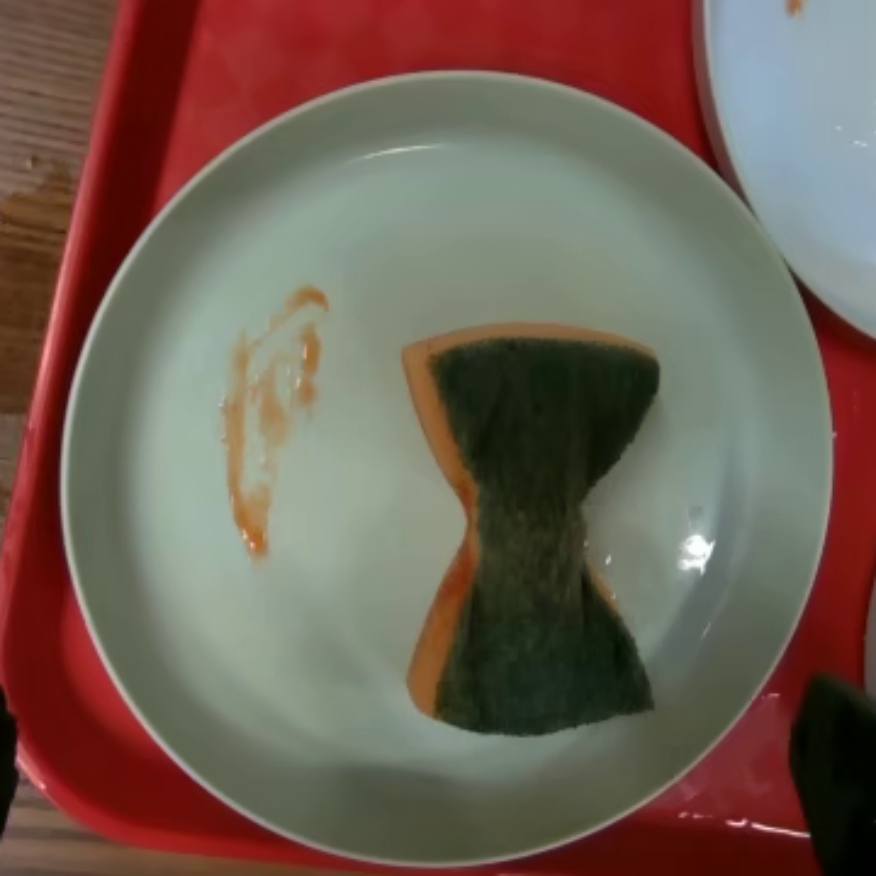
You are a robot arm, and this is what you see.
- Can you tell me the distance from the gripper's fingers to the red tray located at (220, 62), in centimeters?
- 15.7 centimetres.
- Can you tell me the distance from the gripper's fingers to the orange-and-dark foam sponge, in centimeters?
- 8.8 centimetres.
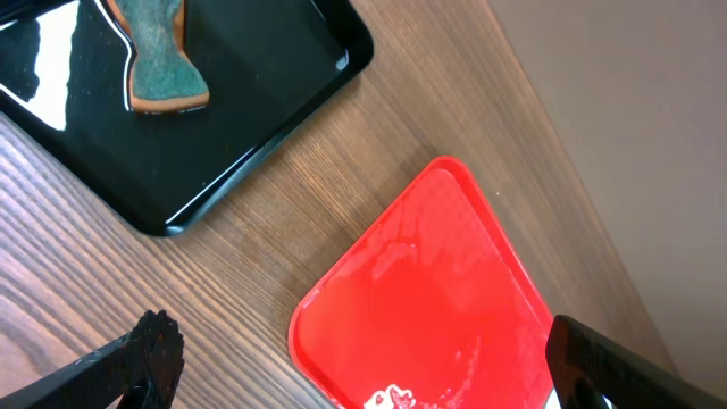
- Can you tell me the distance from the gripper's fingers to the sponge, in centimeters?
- 25.8 centimetres.
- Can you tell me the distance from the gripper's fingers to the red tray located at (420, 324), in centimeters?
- 36.3 centimetres.
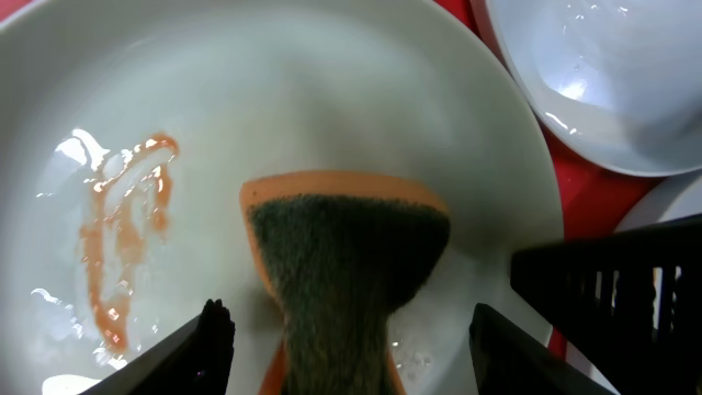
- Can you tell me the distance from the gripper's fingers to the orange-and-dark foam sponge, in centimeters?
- 2.8 centimetres.
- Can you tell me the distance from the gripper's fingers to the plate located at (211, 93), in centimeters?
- 7.7 centimetres.
